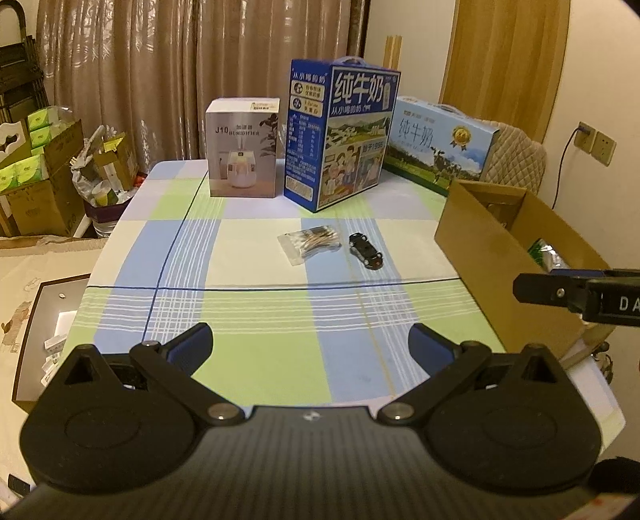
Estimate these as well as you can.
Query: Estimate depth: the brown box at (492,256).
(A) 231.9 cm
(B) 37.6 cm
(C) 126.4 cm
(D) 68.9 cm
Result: B
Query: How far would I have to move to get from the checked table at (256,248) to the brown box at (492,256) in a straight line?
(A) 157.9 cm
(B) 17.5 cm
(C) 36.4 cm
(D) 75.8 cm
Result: C
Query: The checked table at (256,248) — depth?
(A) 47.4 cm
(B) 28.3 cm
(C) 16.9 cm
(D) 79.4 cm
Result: A
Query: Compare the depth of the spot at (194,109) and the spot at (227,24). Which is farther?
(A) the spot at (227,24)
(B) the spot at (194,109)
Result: B
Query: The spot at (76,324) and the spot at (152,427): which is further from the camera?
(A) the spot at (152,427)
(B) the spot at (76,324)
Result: B
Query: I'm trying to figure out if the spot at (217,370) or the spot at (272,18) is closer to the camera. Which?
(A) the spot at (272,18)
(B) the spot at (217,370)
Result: B
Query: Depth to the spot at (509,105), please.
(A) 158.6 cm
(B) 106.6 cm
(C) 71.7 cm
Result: C
